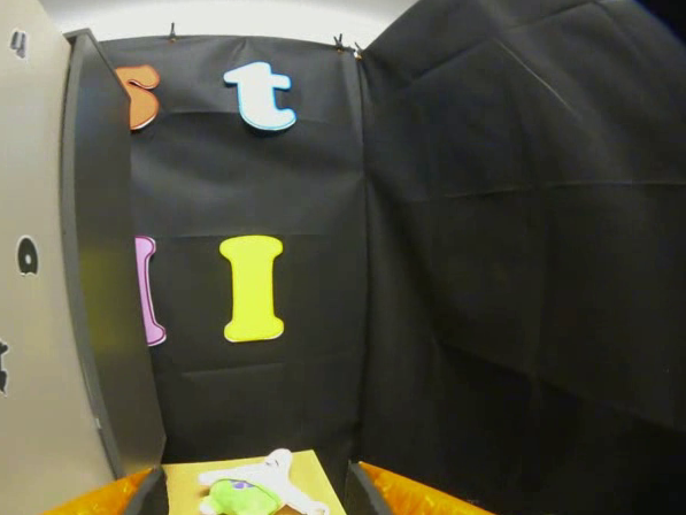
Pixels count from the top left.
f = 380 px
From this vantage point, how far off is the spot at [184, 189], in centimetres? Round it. 78cm.
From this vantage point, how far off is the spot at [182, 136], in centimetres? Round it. 78cm.
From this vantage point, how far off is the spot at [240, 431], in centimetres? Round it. 82cm.
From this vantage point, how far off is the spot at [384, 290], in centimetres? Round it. 92cm.
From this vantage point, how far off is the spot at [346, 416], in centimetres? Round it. 97cm.
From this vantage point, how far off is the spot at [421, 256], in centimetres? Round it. 82cm.
